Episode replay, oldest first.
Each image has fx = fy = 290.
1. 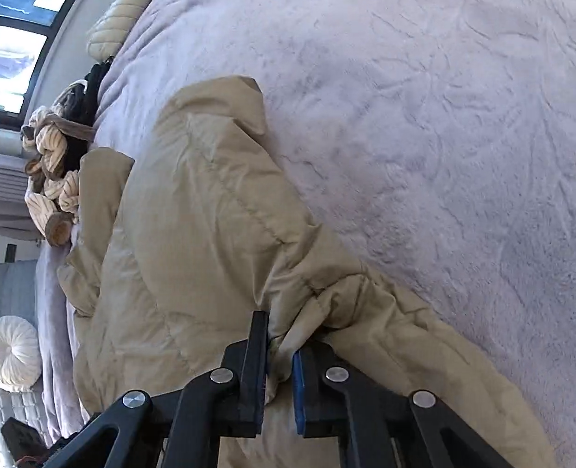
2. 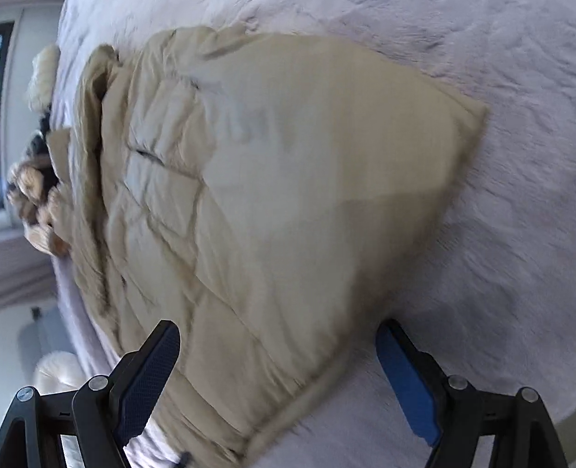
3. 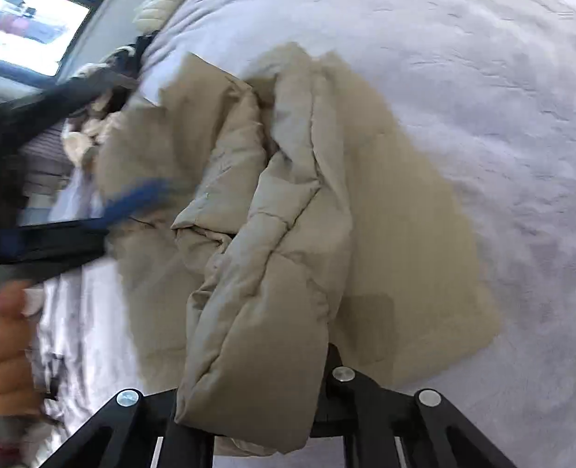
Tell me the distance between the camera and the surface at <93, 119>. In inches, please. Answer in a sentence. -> The surface at <93, 119> sits about 31.4 inches away.
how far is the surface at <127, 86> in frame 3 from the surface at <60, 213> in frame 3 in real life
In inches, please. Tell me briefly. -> Just about 36.6 inches.
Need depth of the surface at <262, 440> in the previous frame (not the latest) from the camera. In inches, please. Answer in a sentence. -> The depth is 6.1 inches.
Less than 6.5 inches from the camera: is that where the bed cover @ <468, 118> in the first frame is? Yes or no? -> Yes.
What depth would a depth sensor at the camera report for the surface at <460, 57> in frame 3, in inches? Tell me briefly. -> Looks like 7.2 inches.
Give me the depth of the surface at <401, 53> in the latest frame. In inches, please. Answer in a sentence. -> I'd say 8.7 inches.
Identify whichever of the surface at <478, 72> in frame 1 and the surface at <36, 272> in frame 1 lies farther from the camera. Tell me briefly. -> the surface at <36, 272> in frame 1
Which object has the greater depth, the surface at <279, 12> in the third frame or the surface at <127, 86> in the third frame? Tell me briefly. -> The surface at <127, 86> in the third frame, I'd say.
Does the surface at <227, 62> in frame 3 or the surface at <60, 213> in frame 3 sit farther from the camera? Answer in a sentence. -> The surface at <60, 213> in frame 3 is deeper.
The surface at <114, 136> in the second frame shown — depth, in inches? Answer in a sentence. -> That's 8.3 inches.
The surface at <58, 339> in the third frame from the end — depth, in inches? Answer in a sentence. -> The depth is 22.9 inches.
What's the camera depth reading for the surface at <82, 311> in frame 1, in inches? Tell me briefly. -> Roughly 11.6 inches from the viewpoint.
